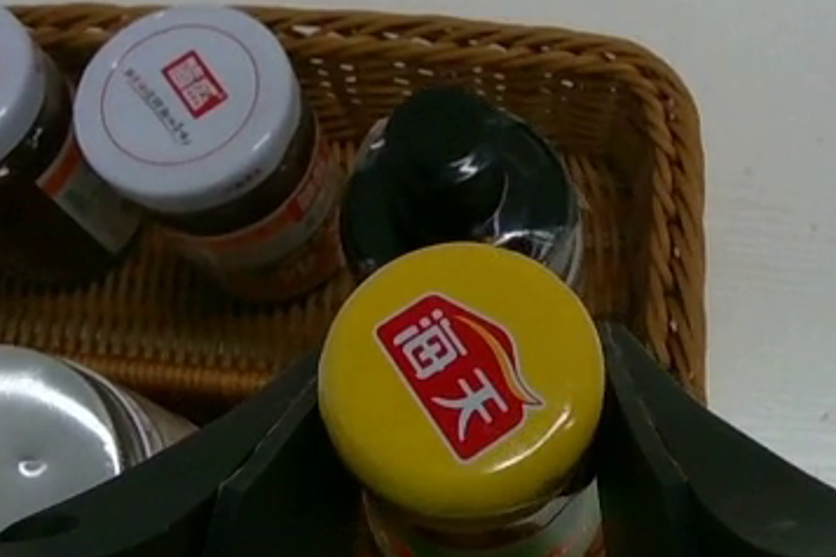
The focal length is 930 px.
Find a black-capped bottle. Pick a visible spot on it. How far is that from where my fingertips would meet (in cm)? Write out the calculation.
Where the fingertips would meet: at (478, 350), depth ≈ 14.9 cm
Black-capped bottle: at (450, 169), depth ≈ 19.4 cm
Forward = object depth - fingertip depth = 19.4 - 14.9 = 4.5 cm
Right of the fingertips ≈ -0.7 cm
Down from the fingertips ≈ -3.2 cm
Straight-line distance = √(forward² + right² + down²) = √(4.5² + (-0.7)² + (-3.2)²) = 5.6 cm
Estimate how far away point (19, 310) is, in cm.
33.4
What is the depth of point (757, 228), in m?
0.34
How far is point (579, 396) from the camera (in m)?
0.10
